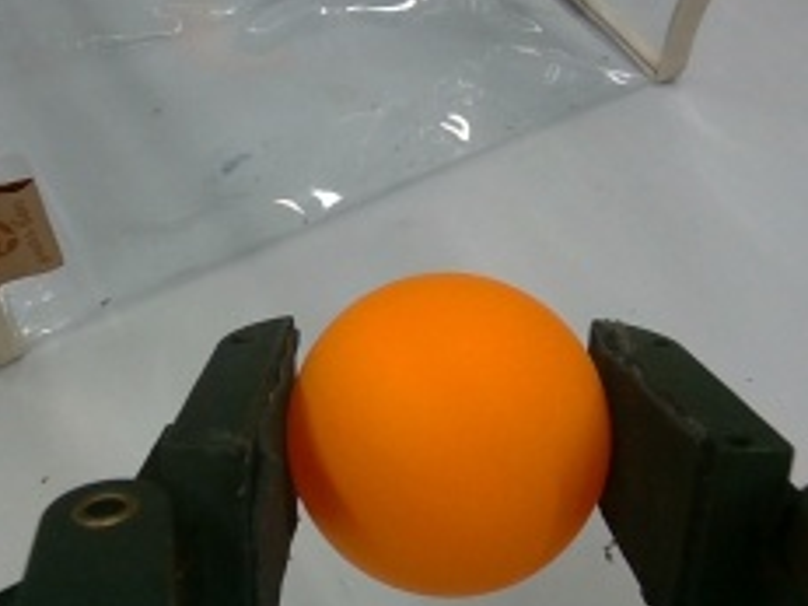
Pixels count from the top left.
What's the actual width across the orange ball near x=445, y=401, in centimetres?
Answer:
roughly 3.3 centimetres
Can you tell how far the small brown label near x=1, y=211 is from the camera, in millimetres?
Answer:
roughly 171 millimetres
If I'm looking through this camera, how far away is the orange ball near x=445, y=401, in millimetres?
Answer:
roughly 71 millimetres
